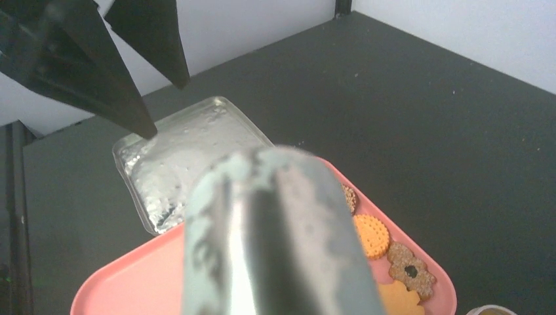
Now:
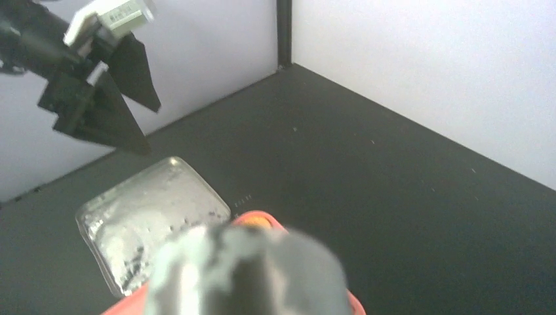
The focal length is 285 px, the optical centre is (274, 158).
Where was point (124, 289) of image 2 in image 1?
[159, 227]
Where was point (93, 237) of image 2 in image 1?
[129, 172]
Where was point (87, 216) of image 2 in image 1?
[124, 150]
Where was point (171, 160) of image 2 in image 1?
[215, 100]
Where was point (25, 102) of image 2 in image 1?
hidden
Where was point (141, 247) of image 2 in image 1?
[178, 185]
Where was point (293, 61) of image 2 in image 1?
[353, 9]
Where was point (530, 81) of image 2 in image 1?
out of view
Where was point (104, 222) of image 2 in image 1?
[141, 158]
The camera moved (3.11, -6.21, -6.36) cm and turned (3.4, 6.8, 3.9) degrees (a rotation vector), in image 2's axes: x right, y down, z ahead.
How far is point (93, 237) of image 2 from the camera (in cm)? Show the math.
Same point in image 1: (129, 172)
Lens distortion: small
Corrected for the turn = (129, 172) rotated by (-3.4, -6.8, -3.9) degrees = (84, 202)
Shift in y = 202 - 237 = -35 px
Pixels from centre = 202 - 158 = 44 px
Depth = (focal length * move down - pixels from centre * move ahead) / shift = (285 * (-6.21) - 44 * (-6.36)) / (-35) = (-1769.85 - (-279.84)) / (-35) = -1490.01 / (-35) = 42.6 cm
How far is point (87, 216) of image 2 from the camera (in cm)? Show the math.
Same point in image 1: (124, 150)
Lens distortion: small
Corrected for the turn = (124, 150) rotated by (-3.4, -6.8, -3.9) degrees = (78, 179)
Shift in y = 179 - 216 = -37 px
Pixels from centre = 179 - 158 = 21 px
Depth = (focal length * move down - pixels from centre * move ahead) / shift = (285 * (-6.21) - 21 * (-6.36)) / (-37) = (-1769.85 - (-133.56)) / (-37) = -1636.29 / (-37) = 44.2 cm
